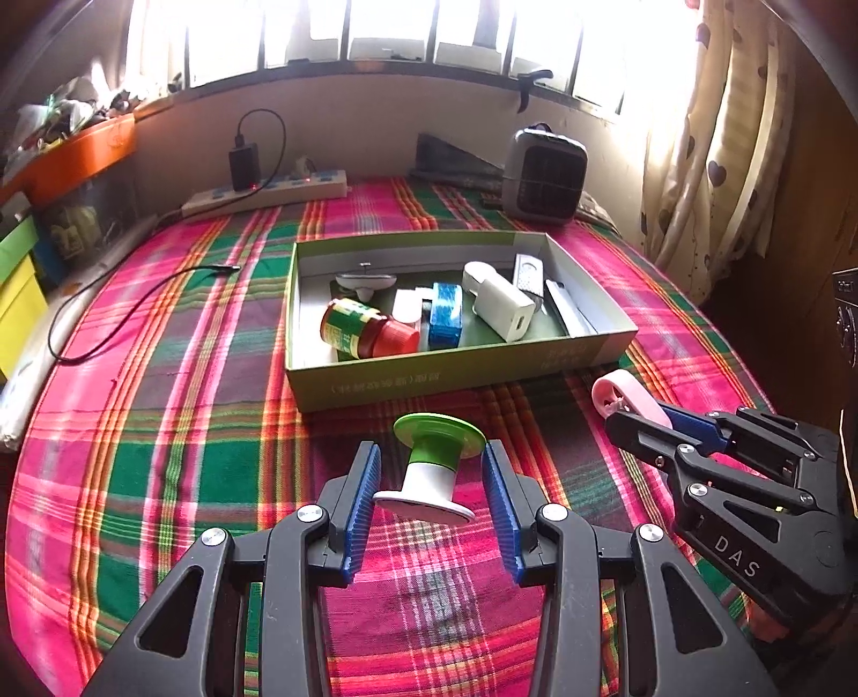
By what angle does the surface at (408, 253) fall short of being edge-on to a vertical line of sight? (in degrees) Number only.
11
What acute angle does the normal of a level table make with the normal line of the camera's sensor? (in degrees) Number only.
46
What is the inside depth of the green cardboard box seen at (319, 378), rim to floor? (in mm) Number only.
34
